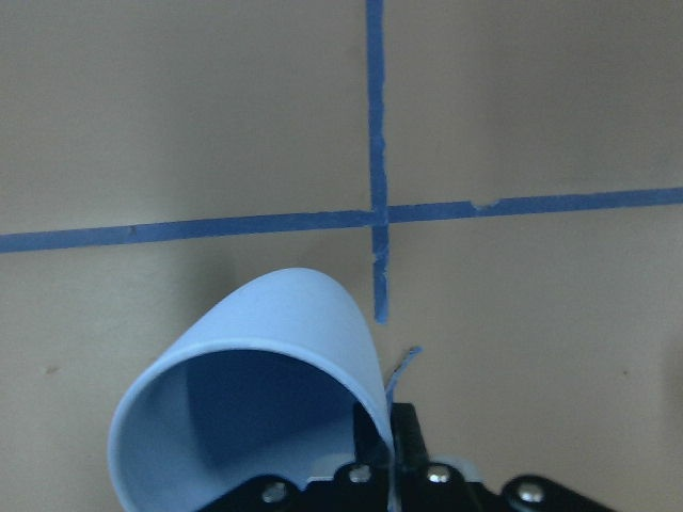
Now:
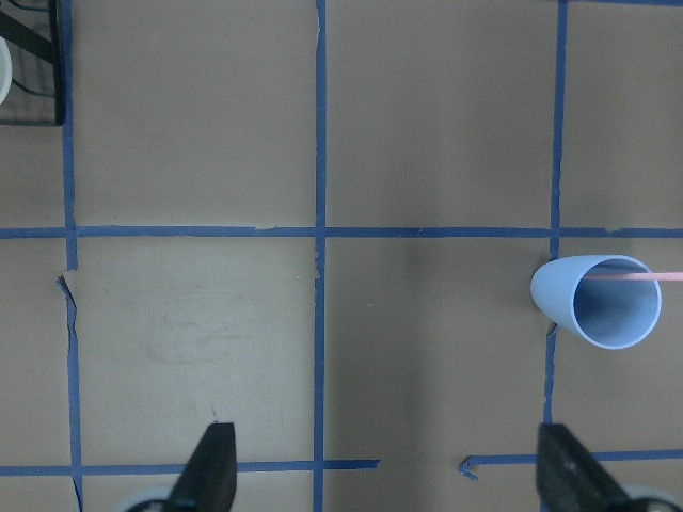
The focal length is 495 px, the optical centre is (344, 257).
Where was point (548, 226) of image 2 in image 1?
[366, 207]
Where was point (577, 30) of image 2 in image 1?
out of view
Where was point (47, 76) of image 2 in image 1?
out of view
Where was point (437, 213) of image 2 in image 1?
[156, 198]
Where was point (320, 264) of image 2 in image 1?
out of view
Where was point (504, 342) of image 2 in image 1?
hidden
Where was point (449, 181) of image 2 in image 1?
[173, 137]
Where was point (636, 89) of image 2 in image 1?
out of view
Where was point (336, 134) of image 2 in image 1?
out of view
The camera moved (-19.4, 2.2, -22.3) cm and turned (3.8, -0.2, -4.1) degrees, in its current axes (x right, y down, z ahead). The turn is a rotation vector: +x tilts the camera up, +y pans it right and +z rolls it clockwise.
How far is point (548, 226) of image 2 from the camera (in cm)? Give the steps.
Match in image 1: (366, 207)
Lens distortion: small
Without the rotation = (366, 207) rotated by (-3.8, 0.2, 4.1) degrees = (370, 242)
Disparity in x = 370 - 548 = -178 px
Pixels from centre = 370 - 344 = 26 px
Depth = (focal length × move right - pixels from centre × move ahead) / disparity = (495 × (-19.4) - 26 × (-22.3)) / (-178) = (-9603 - (-579.8)) / (-178) = -9023.2 / (-178) = 50.7 cm
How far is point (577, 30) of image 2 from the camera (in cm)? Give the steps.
Match in image 1: out of view, so can't triangulate
Depth by eye ≈ 49.6 cm
